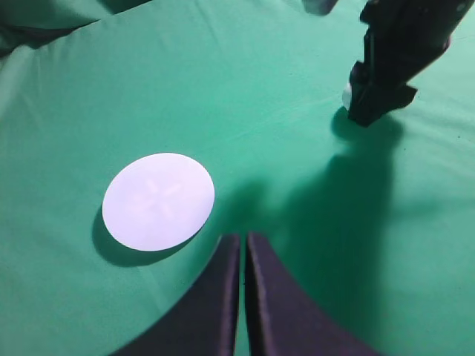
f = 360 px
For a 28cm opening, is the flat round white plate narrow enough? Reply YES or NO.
YES
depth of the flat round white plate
38cm
